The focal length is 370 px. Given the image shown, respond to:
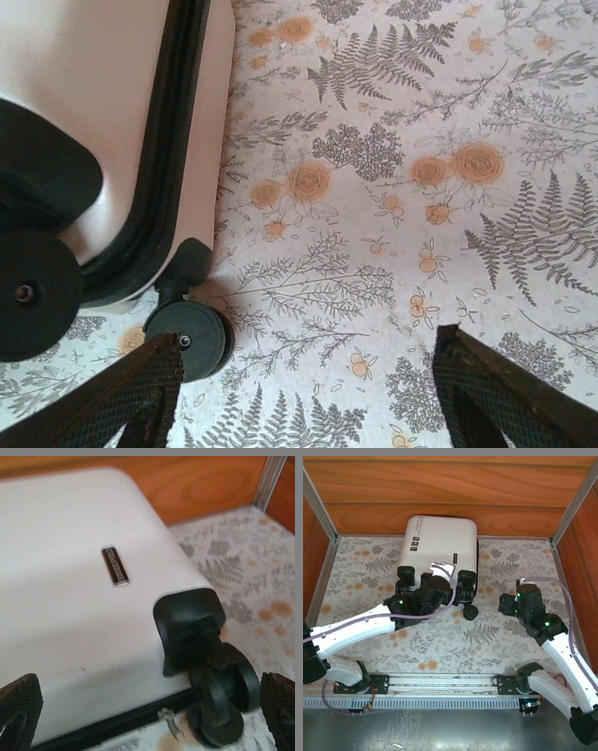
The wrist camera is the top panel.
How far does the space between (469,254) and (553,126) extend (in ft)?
0.444

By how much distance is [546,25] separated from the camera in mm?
338

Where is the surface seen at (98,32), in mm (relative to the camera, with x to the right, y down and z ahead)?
(-113, -109, 201)

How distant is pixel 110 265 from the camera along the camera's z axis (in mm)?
211

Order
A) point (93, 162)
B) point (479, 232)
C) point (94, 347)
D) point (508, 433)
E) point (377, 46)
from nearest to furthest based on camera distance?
point (508, 433)
point (93, 162)
point (479, 232)
point (94, 347)
point (377, 46)

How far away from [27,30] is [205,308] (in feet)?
0.618

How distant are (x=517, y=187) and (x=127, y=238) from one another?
289 mm

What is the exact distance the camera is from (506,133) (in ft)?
1.012

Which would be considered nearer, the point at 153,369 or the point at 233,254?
the point at 153,369

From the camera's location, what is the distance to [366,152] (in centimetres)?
33.1

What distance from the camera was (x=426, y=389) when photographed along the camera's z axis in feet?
0.832

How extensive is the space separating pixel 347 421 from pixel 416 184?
0.194 meters

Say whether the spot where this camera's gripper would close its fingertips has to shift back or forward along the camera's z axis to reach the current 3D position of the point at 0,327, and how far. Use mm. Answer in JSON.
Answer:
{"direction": "forward", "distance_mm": 48}

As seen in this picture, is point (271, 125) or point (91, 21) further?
point (271, 125)

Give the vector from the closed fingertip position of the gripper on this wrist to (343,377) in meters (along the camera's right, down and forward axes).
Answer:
(0.030, 0.079, 0.172)

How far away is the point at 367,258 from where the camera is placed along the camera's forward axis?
0.971 feet

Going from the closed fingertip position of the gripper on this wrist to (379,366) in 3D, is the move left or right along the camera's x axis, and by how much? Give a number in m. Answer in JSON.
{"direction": "right", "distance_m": 0.055}

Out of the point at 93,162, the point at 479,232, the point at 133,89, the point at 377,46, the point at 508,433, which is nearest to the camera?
the point at 508,433

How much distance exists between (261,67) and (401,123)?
0.169 meters

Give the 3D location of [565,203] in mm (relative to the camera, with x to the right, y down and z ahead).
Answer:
(205, -19, 278)

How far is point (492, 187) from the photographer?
294 millimetres

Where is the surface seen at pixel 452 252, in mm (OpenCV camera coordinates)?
(119, 19, 283)

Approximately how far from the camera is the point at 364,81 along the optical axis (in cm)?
36.0

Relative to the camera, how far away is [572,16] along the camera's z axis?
335 mm

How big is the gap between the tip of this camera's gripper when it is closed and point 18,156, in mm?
152

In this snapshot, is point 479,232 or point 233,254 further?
point 233,254

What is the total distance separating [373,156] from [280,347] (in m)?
0.182
